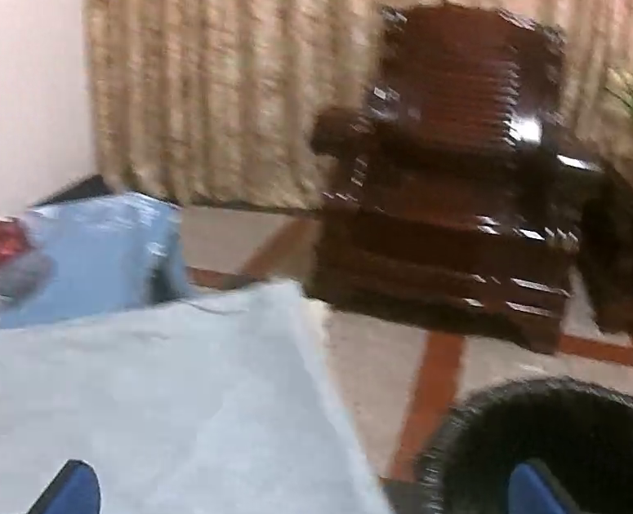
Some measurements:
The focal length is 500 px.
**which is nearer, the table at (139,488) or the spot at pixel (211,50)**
The table at (139,488)

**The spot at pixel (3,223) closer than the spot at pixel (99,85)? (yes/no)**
Yes

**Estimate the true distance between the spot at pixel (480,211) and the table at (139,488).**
Roughly 1.33m

